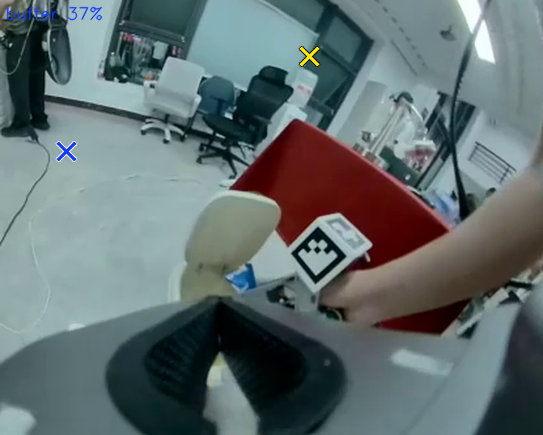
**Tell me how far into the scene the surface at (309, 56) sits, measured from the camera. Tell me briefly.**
Roughly 98.0 in from the viewpoint.

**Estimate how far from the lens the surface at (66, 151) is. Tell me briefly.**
I'd estimate 33.8 in.

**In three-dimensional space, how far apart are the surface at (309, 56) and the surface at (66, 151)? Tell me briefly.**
Looks like 129.2 in.

